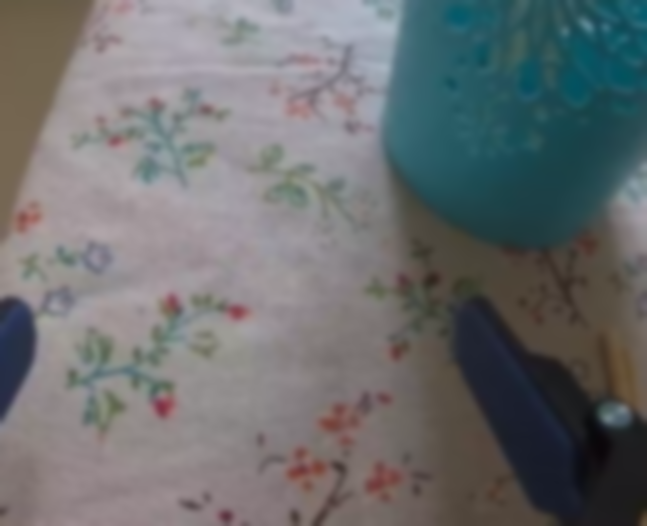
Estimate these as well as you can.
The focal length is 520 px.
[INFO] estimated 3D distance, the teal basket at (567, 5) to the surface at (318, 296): 10.3 cm.
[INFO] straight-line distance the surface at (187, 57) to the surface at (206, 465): 15.7 cm.
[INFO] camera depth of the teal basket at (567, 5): 9.6 cm.
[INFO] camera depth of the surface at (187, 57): 19.6 cm.
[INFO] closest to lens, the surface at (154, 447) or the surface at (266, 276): The surface at (154, 447).
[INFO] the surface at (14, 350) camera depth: 9.6 cm.
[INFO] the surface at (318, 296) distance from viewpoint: 15.3 cm.
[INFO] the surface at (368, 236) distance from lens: 16.8 cm.
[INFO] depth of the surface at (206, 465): 12.2 cm.
